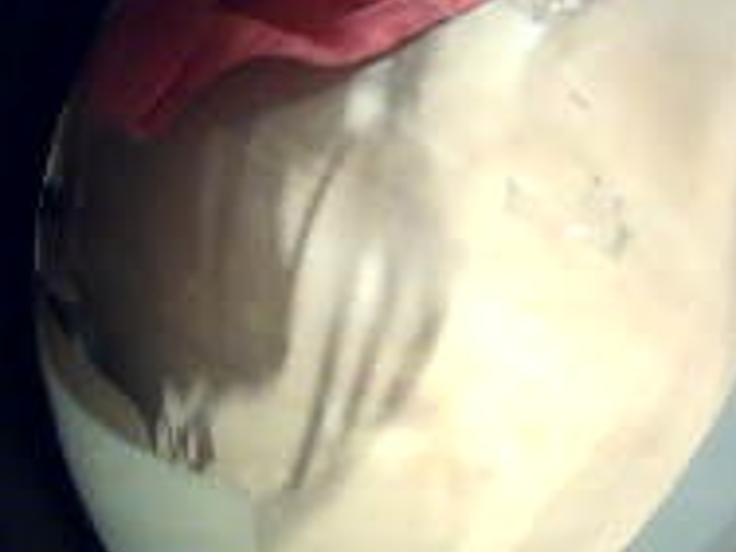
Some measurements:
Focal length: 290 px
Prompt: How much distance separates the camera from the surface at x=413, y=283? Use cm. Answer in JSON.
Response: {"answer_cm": 8.4}

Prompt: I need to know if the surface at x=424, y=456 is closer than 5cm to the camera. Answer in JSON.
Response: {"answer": false}

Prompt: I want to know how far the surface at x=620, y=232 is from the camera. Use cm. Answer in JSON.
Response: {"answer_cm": 7.8}

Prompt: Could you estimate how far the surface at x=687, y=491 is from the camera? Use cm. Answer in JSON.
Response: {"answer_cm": 28.6}

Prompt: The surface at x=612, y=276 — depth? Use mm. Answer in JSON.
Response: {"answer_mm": 82}

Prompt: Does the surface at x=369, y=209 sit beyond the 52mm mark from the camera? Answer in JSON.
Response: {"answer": true}

